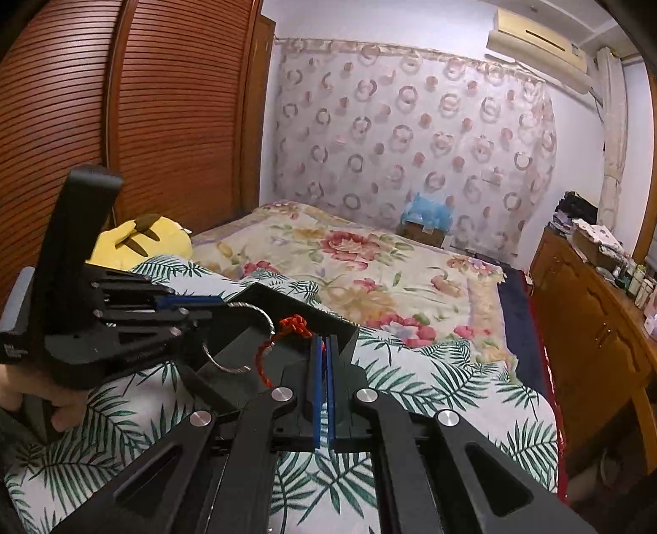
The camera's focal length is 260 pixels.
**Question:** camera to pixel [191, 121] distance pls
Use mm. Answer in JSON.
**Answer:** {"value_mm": 859}

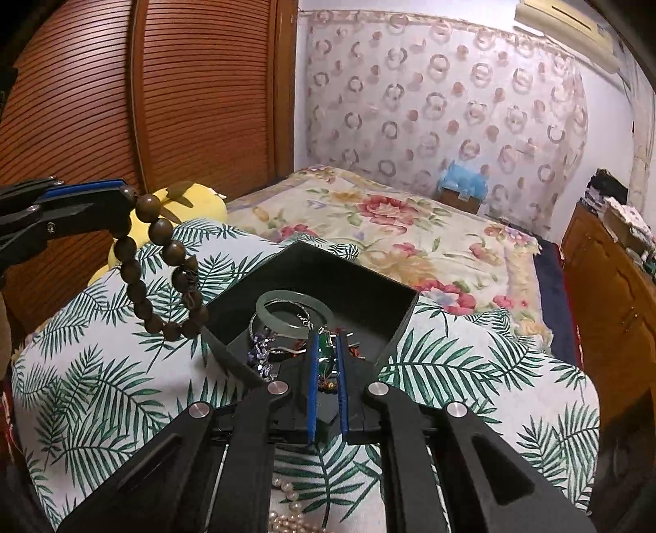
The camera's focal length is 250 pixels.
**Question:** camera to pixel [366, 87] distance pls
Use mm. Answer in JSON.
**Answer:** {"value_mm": 1547}

